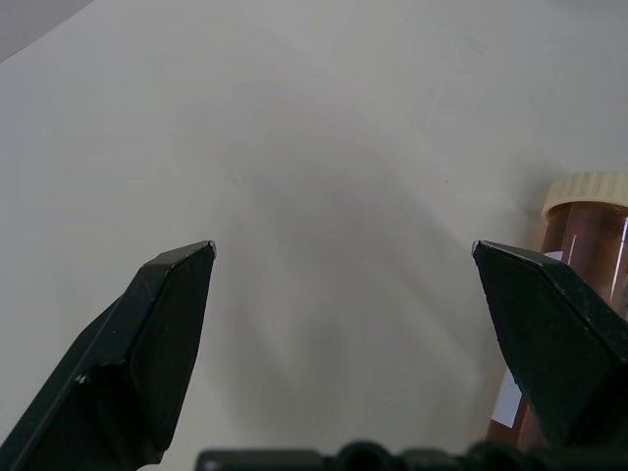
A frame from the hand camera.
### Tell me the distance between the spot at pixel (455, 385) and the spot at pixel (589, 210). Measure in centimeters.
7.2 cm

### What's the depth to the spot at pixel (273, 356)? Measure in centimeters.
The spot at pixel (273, 356) sits about 13.7 cm away.

### nearer the camera? the spot at pixel (457, 363) or the spot at pixel (509, 360)
That's the spot at pixel (509, 360).

### Distance of the spot at pixel (589, 210) from the lens? Measure in centimeters.
Close to 12.5 cm.

### Which object has the greater depth, the spot at pixel (519, 324) or the spot at pixel (455, 385)?
I think the spot at pixel (455, 385).

### What's the camera's distance to the spot at pixel (597, 308)? Measure in centimeters.
6.5 cm from the camera.

### The spot at pixel (509, 360) from the spot at pixel (519, 324), distance? Measure in centimeters.
About 1.0 cm apart.

